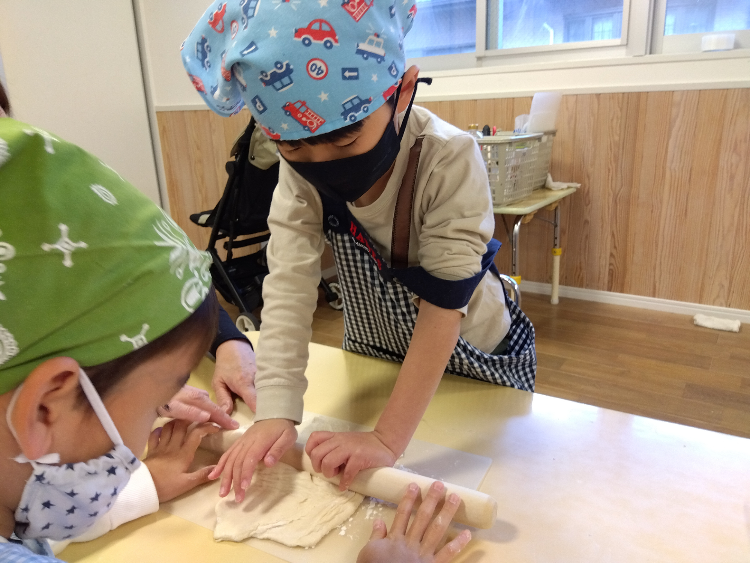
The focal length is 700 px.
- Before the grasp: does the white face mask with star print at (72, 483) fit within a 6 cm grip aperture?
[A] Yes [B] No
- B
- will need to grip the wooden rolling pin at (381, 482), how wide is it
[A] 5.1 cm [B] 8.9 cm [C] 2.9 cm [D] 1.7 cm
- C
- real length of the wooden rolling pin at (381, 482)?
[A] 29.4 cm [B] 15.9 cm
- A
